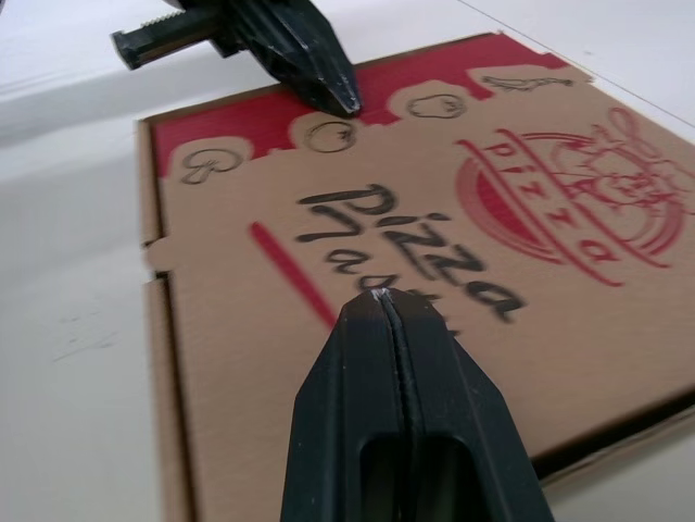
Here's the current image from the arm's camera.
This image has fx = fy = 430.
Q: Need depth of the spot at (338,310) from the camera. Reply in plain English.
A: About 115 mm.
Q: The spot at (249,274) from the spot at (155,328), distance? Reply in plain English.
A: It's about 37 mm.
Q: What is the distance between the spot at (621,219) and the spot at (205,166), measured point to point? Reply in plain English.
A: ~149 mm
Q: How far off is the spot at (621,219) from whoever took this picture? Reply in plain English.
A: 136 mm, roughly.
Q: the camera and the spot at (155,328) less than 80 mm apart? True or false?
A: False
